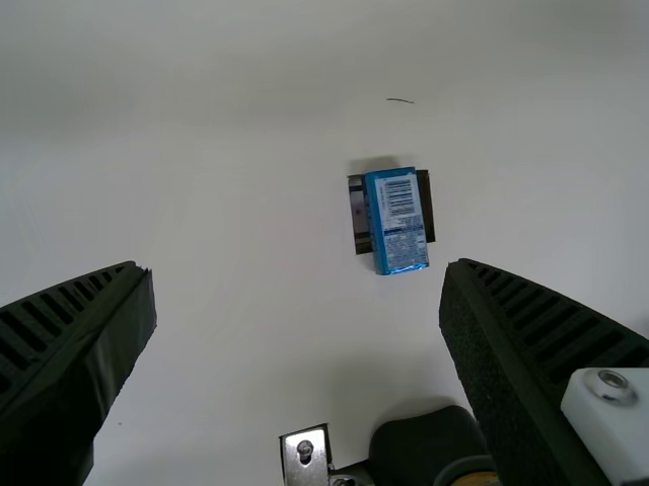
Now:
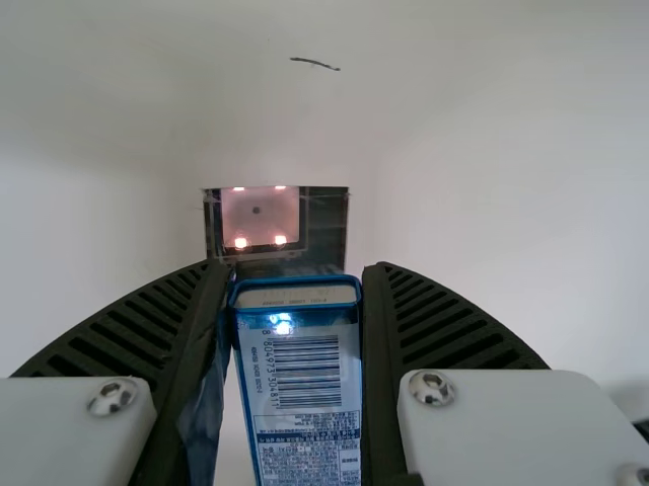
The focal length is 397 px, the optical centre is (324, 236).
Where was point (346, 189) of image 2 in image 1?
[427, 171]
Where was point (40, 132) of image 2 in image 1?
[265, 151]
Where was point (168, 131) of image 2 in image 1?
[327, 144]
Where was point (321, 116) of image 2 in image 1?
[406, 129]
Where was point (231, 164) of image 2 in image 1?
[361, 160]
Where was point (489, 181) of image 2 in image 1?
[511, 159]
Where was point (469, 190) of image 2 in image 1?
[500, 166]
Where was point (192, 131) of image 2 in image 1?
[339, 143]
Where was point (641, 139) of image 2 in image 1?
[602, 123]
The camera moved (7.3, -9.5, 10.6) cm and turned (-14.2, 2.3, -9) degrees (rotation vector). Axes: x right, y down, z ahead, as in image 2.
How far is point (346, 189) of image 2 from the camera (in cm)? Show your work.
Same point in image 1: (427, 171)
Lens distortion: small
With the camera's turn undone = (427, 171) rotated by (14.2, -2.3, 9) degrees = (434, 82)
Disparity in y = 82 - 189 = -107 px
Pixels from centre = 82 - 236 = -154 px
Depth = (focal length × move down - pixels from centre × move ahead) / disparity = (397 × (-9.5) - (-154) × 10.6) / (-107) = (-3771.5 - (-1632.4)) / (-107) = -2139.1 / (-107) = 20.0 cm
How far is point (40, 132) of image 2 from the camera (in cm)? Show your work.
Same point in image 1: (265, 151)
Lens distortion: small
With the camera's turn undone = (265, 151) rotated by (14.2, -2.3, 9) degrees = (266, 29)
Disparity in x = 266 - 40 = 226 px
Pixels from centre = 266 - 324 = -58 px
Depth = (focal length × move right - pixels from centre × move ahead) / disparity = (397 × 7.3 - (-58) × 10.6) / 226 = (2898.1 - (-614.8)) / 226 = 3512.9 / 226 = 15.5 cm
